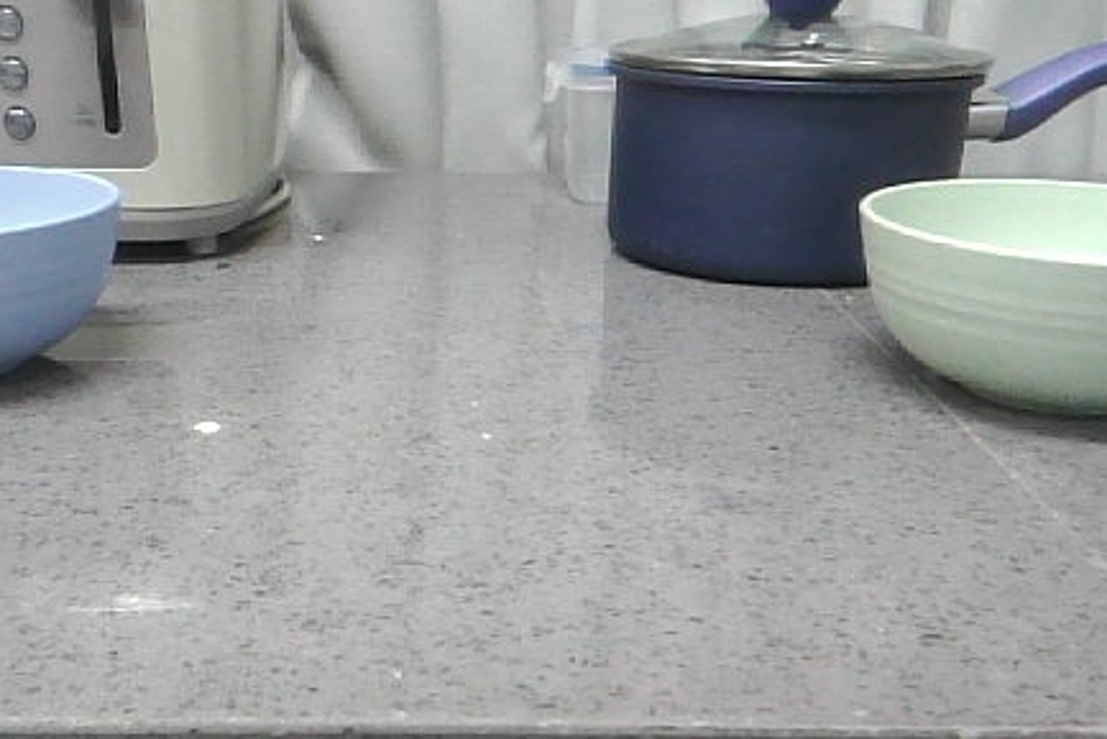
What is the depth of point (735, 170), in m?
0.531
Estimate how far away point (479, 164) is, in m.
0.828
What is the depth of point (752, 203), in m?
0.533
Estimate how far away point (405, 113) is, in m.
0.854
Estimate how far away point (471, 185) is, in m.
0.831
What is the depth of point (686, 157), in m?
0.541
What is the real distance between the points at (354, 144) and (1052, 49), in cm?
46.4
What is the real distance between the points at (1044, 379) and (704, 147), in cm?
21.1
